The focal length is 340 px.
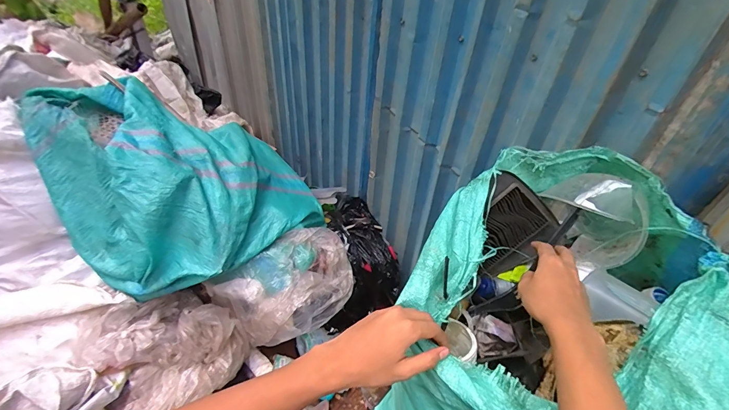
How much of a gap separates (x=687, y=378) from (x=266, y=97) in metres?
1.491

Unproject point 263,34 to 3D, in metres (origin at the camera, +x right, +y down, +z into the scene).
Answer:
(-0.384, -0.642, 1.302)

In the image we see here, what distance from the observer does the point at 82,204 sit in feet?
2.786

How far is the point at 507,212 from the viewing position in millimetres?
541

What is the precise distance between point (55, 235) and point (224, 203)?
1.496ft

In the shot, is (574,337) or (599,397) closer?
(599,397)

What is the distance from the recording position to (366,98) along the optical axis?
97.3 centimetres

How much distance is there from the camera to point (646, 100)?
0.502 m

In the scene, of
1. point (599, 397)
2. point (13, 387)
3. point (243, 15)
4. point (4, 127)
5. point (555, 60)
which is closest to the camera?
point (599, 397)

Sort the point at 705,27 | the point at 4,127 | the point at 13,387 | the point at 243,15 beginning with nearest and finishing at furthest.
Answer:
the point at 705,27
the point at 13,387
the point at 4,127
the point at 243,15

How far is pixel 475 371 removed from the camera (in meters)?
0.395

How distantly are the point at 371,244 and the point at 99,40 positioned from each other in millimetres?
2133

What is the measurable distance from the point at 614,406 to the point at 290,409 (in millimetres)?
283

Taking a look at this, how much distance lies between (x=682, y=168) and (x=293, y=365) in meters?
0.591

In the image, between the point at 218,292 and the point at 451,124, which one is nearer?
the point at 451,124

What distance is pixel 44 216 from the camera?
2.828 feet

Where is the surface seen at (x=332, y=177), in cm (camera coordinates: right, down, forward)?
(-12.6, -10.4, 132.0)

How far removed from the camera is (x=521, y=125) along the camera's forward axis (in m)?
0.650

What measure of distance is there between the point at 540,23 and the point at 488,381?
554 mm

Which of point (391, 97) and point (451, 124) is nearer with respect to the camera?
point (451, 124)

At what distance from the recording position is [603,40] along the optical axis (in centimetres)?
52.6

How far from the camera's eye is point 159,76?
1.312 meters

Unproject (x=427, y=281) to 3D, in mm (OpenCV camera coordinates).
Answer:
(81, 100, 444)
